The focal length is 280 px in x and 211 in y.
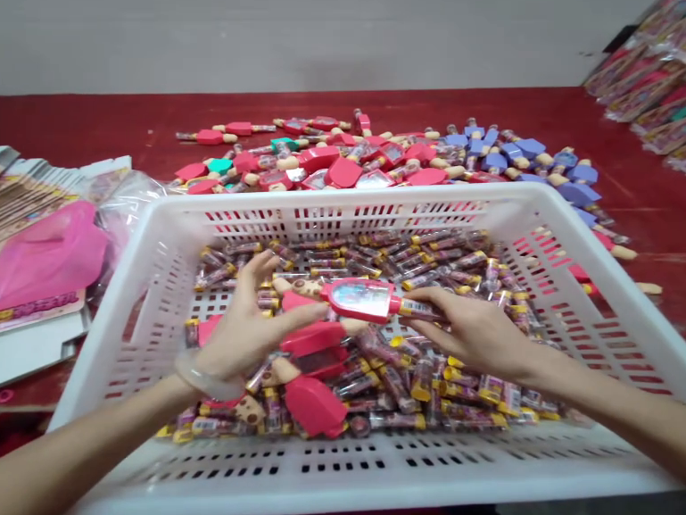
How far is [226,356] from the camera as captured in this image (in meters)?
0.220

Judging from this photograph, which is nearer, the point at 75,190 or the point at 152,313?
the point at 152,313

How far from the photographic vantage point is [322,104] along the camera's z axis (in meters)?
0.888

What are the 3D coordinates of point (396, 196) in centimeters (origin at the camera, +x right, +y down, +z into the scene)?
(8.1, -12.6, 43.8)

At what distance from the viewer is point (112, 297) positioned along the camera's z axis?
300 mm

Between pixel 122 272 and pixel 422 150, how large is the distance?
0.610m

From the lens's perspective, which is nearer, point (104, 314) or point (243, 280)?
point (243, 280)

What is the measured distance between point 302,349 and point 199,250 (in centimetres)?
30.0

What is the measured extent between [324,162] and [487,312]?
0.408 m

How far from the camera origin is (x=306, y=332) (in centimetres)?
38.6

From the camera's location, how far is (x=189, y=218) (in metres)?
0.440

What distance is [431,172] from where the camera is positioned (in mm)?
530

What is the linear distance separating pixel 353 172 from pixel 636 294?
0.413 metres

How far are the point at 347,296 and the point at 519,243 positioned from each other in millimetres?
364

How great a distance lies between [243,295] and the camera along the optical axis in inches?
10.14

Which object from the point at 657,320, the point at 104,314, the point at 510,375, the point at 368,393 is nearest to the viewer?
the point at 510,375

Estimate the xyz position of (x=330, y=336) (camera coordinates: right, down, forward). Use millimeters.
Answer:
(-19, 136, 386)

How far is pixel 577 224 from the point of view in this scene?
402 mm

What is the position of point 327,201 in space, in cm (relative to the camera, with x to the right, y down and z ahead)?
(-2.5, -11.6, 42.9)

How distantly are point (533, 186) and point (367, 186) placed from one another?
244 mm

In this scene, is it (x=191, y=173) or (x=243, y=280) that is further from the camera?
(x=191, y=173)

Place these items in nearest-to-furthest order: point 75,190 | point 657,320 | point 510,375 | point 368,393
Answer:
1. point 510,375
2. point 657,320
3. point 368,393
4. point 75,190

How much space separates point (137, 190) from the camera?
22.11 inches
